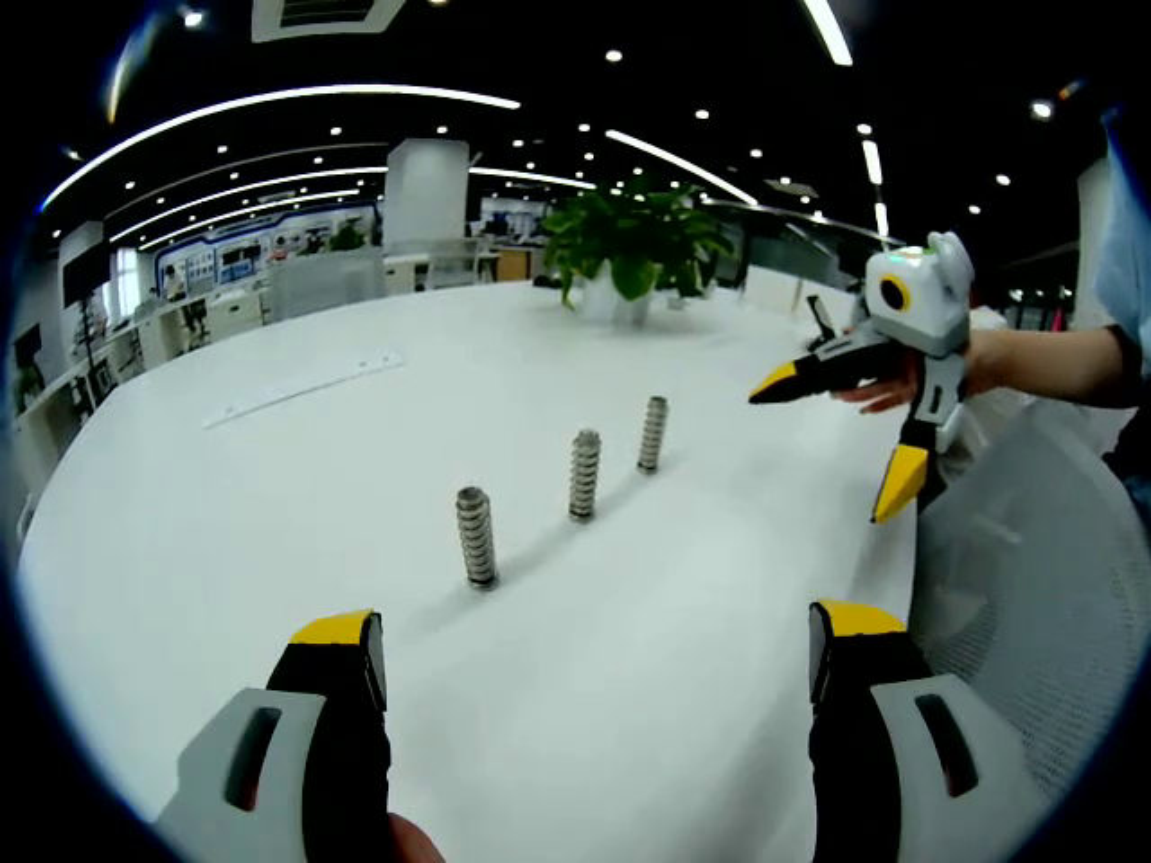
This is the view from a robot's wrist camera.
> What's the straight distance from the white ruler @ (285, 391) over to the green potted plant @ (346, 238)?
roughly 113.6 in
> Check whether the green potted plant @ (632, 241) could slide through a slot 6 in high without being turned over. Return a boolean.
false
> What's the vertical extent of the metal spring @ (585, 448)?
roughly 2.3 in
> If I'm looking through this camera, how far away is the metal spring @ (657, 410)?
roughly 10.5 in
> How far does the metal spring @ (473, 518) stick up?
roughly 2.3 in
